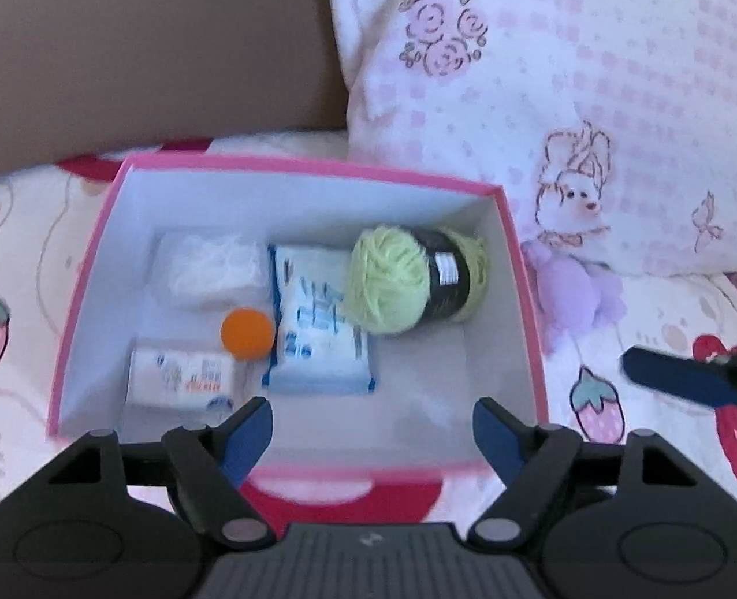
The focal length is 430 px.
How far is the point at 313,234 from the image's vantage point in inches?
14.12

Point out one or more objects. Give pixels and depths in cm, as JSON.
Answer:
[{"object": "blue-and-white tissue pack", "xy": [320, 324], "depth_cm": 32.9}, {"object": "pink-rimmed white box", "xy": [300, 166], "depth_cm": 29.1}, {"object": "orange ball", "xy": [246, 334], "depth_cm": 30.3}, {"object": "small white pack", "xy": [182, 379], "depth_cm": 28.7}, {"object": "light-green yarn ball", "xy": [398, 286], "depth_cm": 28.9}]

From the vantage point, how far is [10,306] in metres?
0.297

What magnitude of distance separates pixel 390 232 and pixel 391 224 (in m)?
0.049

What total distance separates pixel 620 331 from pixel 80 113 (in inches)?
23.41

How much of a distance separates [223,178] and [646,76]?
1.281 ft

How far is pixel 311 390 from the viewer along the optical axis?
31.9 centimetres

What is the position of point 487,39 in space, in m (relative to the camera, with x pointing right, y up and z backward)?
(0.094, 0.206, -0.289)

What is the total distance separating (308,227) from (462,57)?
0.190m

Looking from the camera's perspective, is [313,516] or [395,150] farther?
[395,150]

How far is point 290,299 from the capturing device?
0.328m

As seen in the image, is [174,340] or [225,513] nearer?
[225,513]

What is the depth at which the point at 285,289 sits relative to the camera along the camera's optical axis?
33.4 cm

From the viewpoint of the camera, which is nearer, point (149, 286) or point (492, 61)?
point (492, 61)

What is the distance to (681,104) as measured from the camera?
32.0 cm

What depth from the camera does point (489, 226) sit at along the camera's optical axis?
1.075ft

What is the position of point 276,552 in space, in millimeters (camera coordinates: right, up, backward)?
(-13, -37, -54)

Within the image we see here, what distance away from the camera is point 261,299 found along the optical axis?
1.090 feet
